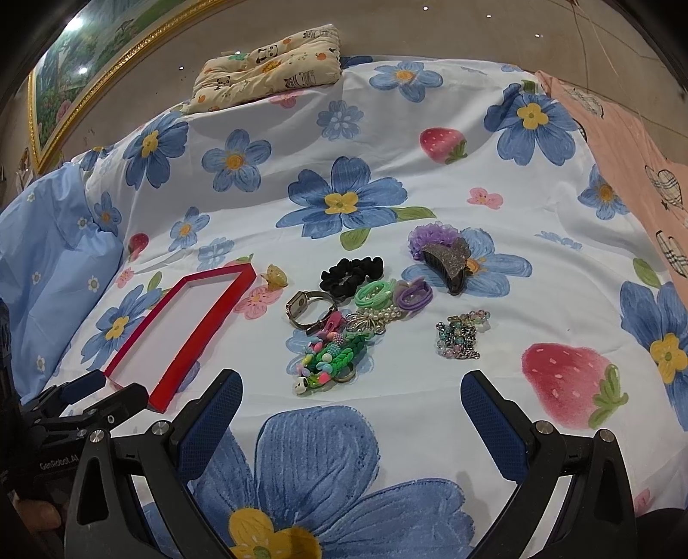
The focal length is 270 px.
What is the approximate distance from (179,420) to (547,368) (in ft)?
0.860

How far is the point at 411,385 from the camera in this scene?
0.220 m

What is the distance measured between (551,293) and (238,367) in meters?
0.386

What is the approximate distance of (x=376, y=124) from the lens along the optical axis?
53.1cm

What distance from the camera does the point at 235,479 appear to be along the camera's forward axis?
6.31 inches

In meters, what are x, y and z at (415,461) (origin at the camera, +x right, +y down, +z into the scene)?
(0.047, 0.118, 0.158)

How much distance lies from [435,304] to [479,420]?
21.2 cm

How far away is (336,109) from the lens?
1.709ft

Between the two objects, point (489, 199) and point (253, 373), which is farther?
point (489, 199)

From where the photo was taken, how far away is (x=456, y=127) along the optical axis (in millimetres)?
498

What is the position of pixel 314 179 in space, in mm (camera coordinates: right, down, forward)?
(-84, -274, 583)

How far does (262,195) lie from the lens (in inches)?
23.30

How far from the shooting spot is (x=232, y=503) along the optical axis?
0.145 meters

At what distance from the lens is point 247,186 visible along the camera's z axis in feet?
1.898

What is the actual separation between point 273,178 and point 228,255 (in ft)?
0.702

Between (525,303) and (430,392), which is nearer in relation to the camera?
(430,392)

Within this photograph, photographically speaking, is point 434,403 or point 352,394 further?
point 352,394
